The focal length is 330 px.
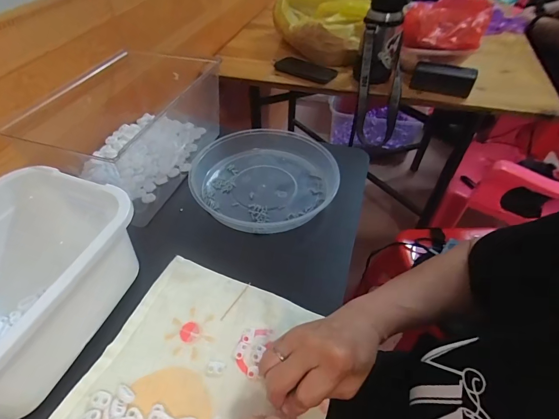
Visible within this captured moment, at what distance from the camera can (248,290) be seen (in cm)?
40.8

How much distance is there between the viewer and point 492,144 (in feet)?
4.547

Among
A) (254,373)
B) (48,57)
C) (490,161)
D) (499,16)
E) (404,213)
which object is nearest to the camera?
(254,373)

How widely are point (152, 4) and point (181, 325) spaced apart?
845 mm

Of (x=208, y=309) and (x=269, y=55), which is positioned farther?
(x=269, y=55)

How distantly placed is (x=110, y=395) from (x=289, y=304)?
0.700ft

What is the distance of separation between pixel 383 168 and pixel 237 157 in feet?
4.740

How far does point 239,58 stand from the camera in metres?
0.968

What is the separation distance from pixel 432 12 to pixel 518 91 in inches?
11.42

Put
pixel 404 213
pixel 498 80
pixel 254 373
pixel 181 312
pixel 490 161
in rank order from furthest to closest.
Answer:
1. pixel 404 213
2. pixel 490 161
3. pixel 498 80
4. pixel 181 312
5. pixel 254 373

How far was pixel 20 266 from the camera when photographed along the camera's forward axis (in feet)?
1.326

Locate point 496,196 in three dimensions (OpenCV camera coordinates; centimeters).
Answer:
(69.3, -4.1, 111.0)

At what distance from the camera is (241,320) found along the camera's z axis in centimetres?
37.9

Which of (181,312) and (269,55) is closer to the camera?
(181,312)

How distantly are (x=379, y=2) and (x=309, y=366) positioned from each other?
747mm

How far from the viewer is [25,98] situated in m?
0.457

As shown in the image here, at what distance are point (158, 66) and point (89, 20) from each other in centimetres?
14.2

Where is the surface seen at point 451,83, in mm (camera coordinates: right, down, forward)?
(389, -287, 777)

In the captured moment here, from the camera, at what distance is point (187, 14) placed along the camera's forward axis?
2.979 ft

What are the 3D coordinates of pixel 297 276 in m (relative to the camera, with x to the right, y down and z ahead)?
(0.025, 0.100, 0.492)

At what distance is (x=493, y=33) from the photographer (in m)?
1.098

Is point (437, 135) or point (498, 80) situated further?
point (437, 135)

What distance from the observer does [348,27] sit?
2.884ft
